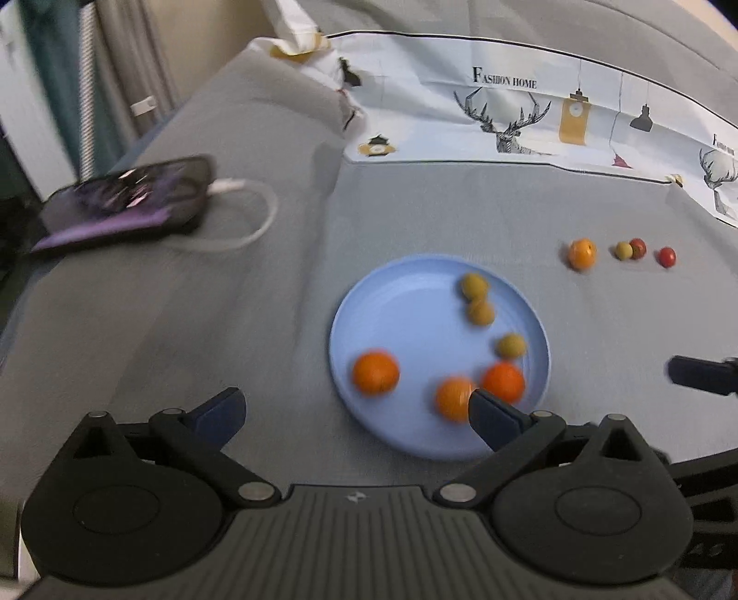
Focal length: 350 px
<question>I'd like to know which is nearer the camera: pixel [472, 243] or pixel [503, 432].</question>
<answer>Pixel [503, 432].</answer>
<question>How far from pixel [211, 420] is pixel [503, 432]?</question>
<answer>Roughly 101 mm.</answer>
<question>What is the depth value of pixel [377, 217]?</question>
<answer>Roughly 414 mm.</answer>
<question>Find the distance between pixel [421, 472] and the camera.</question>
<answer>Roughly 243 mm.</answer>
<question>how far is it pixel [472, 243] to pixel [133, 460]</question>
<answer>Roughly 393 mm.</answer>
